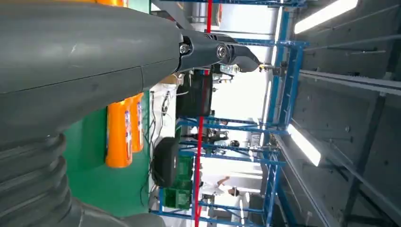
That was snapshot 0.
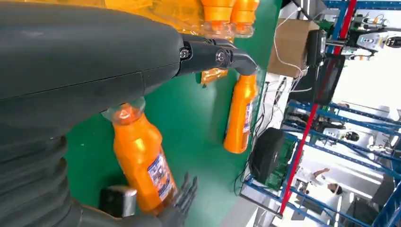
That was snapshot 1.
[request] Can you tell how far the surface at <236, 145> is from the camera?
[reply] 675 mm.
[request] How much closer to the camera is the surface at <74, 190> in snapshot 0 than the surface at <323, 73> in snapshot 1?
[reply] 1206 mm.
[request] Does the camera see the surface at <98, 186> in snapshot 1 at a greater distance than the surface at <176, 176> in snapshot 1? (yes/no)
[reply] No.
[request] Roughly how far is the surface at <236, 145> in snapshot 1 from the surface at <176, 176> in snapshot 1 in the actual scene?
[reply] 227 mm.
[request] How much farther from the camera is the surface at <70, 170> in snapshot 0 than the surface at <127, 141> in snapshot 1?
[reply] 194 mm.
